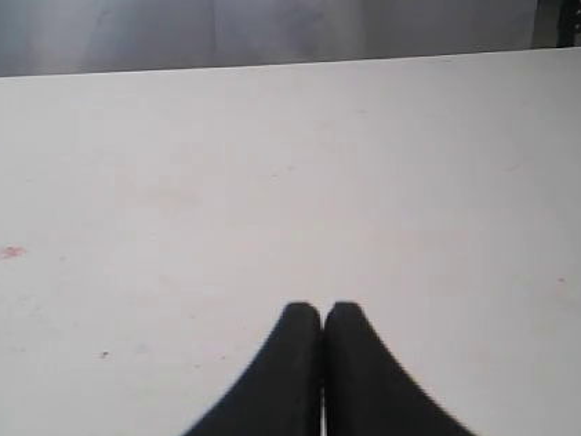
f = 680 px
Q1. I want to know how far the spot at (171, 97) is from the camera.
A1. 63.8cm

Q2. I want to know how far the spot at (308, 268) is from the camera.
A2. 41.8cm

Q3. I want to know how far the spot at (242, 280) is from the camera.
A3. 41.3cm

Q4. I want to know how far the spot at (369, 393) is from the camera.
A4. 8.5cm

